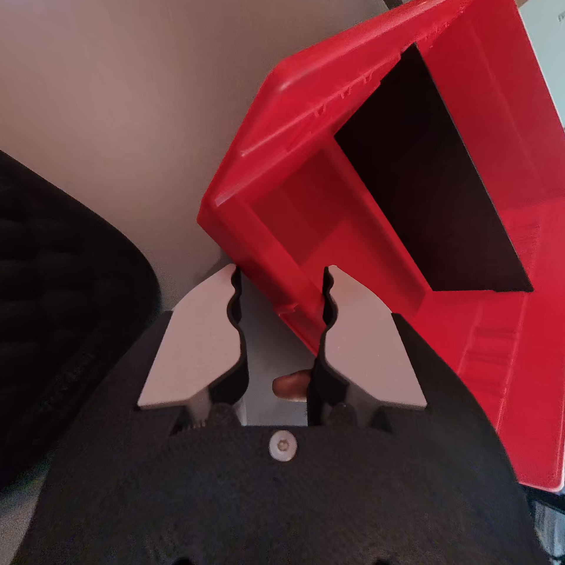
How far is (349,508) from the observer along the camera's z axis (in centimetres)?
4.2

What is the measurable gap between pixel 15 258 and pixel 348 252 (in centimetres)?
19.8

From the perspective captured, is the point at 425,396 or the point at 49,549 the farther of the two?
the point at 425,396

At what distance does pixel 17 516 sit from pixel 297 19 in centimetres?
37.5

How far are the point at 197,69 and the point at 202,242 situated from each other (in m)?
0.12

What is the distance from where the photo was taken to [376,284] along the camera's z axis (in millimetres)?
220

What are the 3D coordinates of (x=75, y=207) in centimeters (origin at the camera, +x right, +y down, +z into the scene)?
(-9.2, -3.3, 10.6)

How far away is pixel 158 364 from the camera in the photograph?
0.07 meters

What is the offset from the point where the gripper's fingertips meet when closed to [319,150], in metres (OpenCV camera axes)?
(0.030, -0.097, 0.044)

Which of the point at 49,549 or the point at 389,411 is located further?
the point at 389,411

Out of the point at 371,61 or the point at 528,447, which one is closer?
the point at 371,61

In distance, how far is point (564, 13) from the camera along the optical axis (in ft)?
8.52

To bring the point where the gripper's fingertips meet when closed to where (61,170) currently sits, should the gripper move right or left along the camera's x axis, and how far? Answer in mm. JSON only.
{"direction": "left", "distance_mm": 110}

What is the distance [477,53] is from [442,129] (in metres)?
0.13

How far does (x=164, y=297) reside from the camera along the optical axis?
13.4cm

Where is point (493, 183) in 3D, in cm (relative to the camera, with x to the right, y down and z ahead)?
(23.0, -10.8, 25.8)

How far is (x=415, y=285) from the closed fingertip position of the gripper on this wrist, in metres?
0.17

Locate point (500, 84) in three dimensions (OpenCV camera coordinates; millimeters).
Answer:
(196, -177, 213)

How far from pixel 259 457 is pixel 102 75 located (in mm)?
198

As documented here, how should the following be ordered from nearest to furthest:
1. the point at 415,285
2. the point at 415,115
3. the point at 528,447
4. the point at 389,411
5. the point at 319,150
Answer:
the point at 389,411
the point at 528,447
the point at 415,115
the point at 319,150
the point at 415,285

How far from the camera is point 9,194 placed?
9.4 cm

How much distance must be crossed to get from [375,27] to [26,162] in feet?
0.53

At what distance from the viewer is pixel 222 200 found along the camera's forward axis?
0.10m

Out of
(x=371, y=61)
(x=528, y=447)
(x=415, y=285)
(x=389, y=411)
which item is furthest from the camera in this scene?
(x=415, y=285)

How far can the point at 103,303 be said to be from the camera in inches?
4.10

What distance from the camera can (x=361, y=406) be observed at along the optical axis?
6.5cm

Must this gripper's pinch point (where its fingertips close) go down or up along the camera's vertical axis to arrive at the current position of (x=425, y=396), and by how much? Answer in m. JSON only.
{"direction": "down", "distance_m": 0.039}
